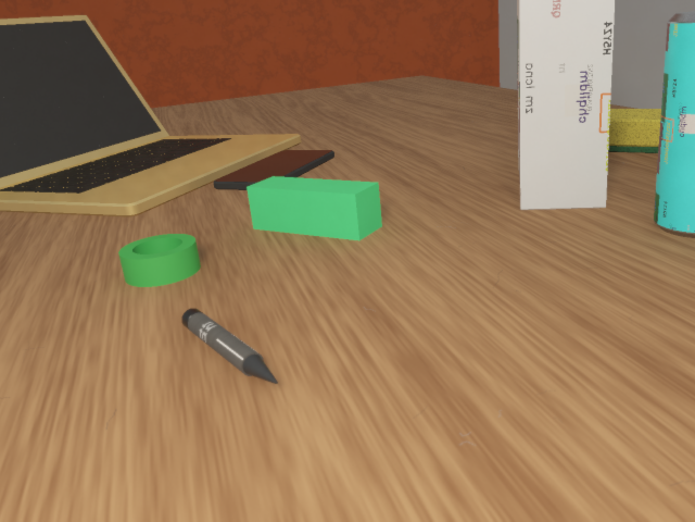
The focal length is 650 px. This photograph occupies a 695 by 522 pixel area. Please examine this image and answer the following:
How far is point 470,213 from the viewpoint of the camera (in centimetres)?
49.7

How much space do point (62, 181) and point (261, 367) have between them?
19.80 inches

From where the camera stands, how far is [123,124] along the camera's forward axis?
0.878m

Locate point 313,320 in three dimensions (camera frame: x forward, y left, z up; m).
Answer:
(0.348, 0.018, -0.032)

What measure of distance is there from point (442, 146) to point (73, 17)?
541 millimetres

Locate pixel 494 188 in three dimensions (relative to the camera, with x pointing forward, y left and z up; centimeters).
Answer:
(55.6, -12.7, 6.2)

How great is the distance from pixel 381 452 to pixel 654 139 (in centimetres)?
50.7

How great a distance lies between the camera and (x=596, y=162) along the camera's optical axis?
46.7 centimetres

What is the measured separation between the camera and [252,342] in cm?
33.2

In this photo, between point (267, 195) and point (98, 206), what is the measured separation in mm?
191

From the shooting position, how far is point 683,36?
0.369m

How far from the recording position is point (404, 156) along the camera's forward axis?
28.19 inches

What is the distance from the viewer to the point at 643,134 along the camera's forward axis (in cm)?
61.8

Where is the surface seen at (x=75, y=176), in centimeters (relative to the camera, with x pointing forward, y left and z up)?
(71.3, 29.3, 9.1)

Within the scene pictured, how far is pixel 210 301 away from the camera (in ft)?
1.267

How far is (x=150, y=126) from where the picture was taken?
3.002ft

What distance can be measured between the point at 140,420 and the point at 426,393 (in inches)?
4.72

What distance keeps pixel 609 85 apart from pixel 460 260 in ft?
0.555
